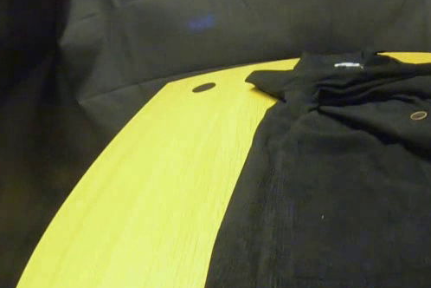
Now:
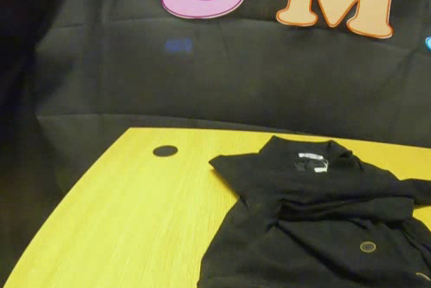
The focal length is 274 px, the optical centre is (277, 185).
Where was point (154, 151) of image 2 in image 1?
[192, 90]
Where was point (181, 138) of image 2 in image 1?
[218, 76]
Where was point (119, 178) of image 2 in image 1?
[161, 114]
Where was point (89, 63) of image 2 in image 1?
[115, 43]
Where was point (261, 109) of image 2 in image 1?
[293, 42]
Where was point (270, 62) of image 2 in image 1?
[287, 1]
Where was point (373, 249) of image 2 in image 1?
[424, 116]
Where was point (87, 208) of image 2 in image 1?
[132, 141]
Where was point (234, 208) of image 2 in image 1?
[274, 106]
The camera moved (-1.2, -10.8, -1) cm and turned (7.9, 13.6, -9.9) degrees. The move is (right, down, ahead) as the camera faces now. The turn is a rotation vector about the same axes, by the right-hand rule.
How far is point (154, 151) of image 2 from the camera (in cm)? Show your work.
Same point in image 1: (192, 90)
Lens distortion: too large to triangulate
Estimated depth ≈ 49.6 cm
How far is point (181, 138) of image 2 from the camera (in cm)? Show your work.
Same point in image 1: (218, 76)
Lens distortion: too large to triangulate
Estimated depth ≈ 56.7 cm
